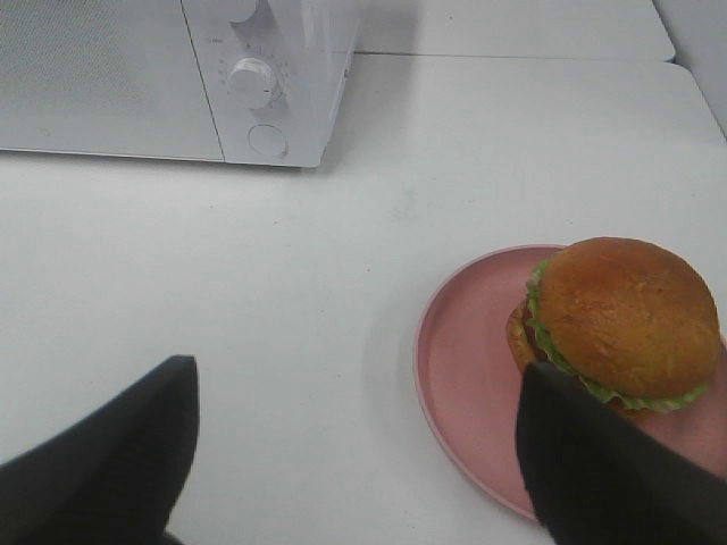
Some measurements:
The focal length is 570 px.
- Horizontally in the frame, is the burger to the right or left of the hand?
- right
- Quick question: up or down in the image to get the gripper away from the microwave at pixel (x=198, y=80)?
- down
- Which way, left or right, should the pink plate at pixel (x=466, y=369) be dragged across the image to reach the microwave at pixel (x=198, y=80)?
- left
